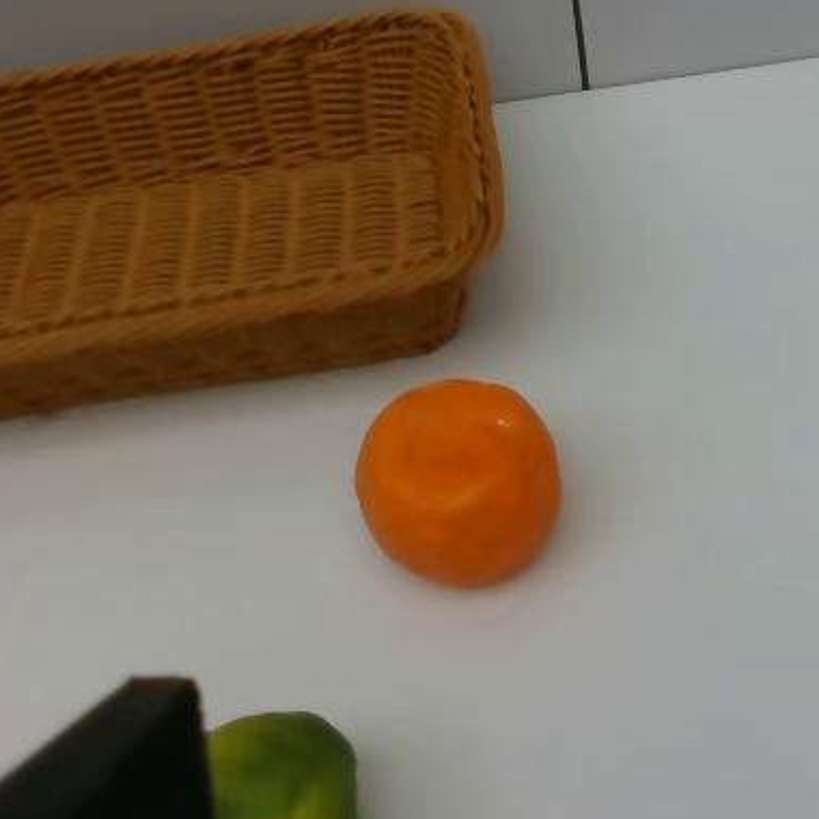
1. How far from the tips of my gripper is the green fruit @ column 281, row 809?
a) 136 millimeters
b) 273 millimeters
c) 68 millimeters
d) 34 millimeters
b
